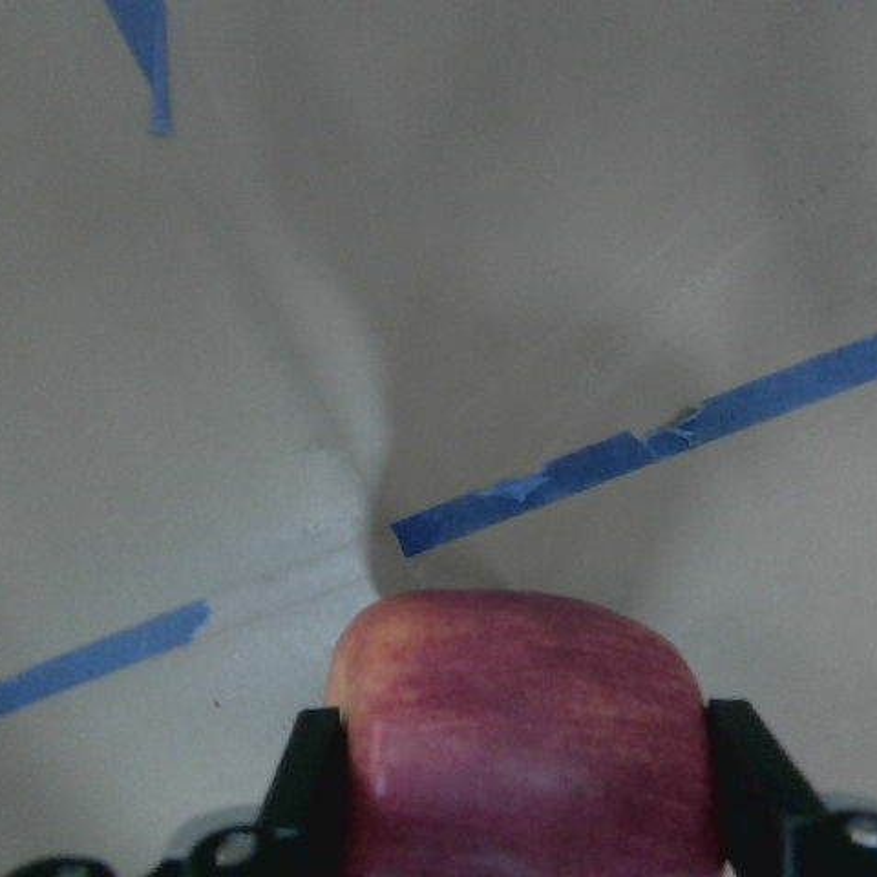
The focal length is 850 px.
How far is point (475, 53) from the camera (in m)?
0.157
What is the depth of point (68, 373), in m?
0.185
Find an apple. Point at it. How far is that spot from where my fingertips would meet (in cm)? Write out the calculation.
Where the fingertips would meet: pixel (521, 744), depth ≈ 16.0 cm
Apple: pixel (525, 729), depth ≈ 14.3 cm
Ahead = object depth - fingertip depth = 14.3 - 16.0 = -1.7 cm
Right of the fingertips ≈ -0.1 cm
Down from the fingertips ≈ -0.8 cm
Total distance = √(ahead² + right² + down²) = √((-1.7)² + (-0.1)² + (-0.8)²) = 1.9 cm
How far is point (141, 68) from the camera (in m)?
0.160
